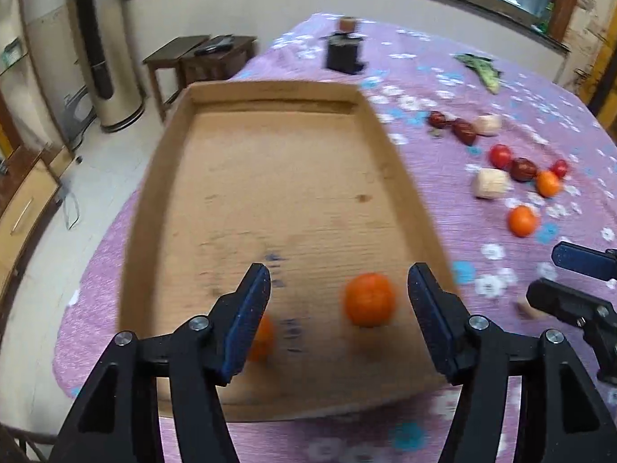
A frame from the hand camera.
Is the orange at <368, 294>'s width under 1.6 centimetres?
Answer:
no
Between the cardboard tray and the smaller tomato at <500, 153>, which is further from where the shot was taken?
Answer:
the smaller tomato
